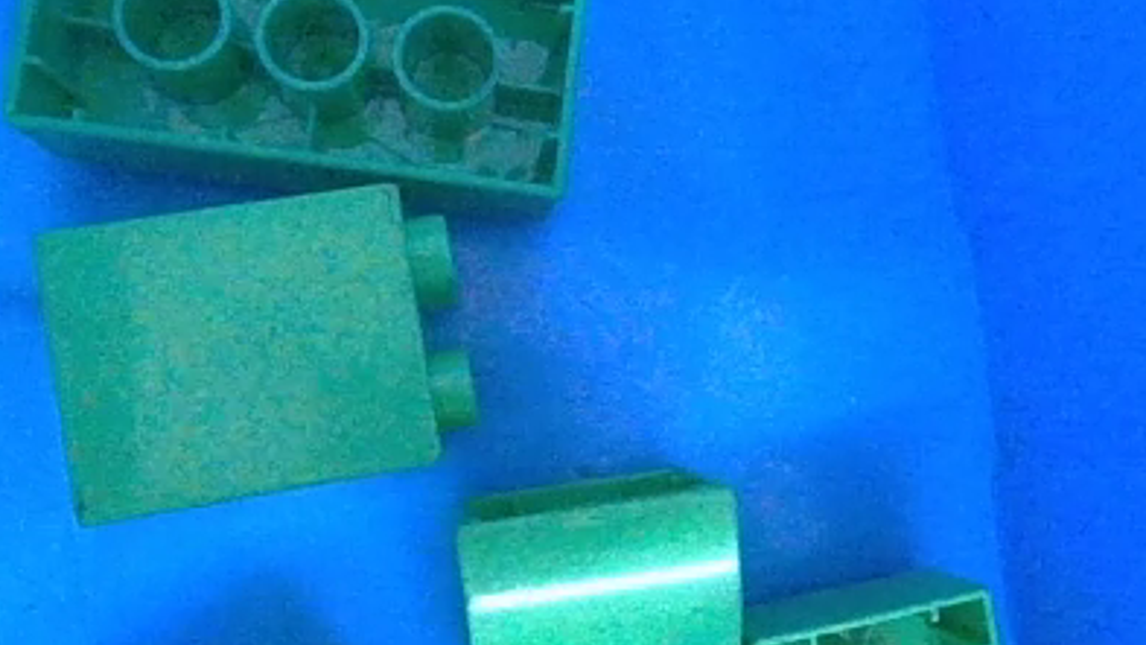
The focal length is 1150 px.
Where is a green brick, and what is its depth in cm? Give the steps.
Location: (211, 30)
Edges: (23, 2), (572, 96)
Size in pixels = sqrt((572 - 23)^2 + (96 - 2)^2) = 557 px
Actual size: about 6.3 cm
Distance = focal length * actual size / size in pixels = 1150 * 6.3 / 557 = 13.0 cm
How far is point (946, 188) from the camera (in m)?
0.17
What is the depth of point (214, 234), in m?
0.12
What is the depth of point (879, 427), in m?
0.17
